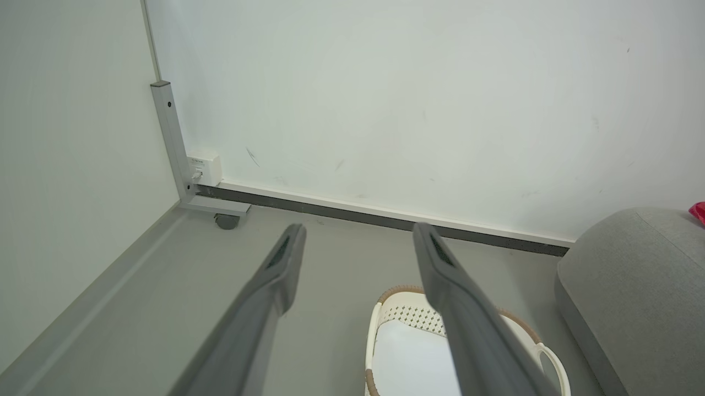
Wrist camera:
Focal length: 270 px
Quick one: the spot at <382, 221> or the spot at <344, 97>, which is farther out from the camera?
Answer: spot at <382, 221>
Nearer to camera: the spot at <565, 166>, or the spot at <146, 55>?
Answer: spot at <146, 55>
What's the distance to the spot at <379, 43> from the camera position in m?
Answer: 0.615
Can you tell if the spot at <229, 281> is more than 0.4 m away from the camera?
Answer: yes
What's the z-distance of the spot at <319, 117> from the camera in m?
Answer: 0.726
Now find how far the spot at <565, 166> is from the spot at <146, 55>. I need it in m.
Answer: 1.063
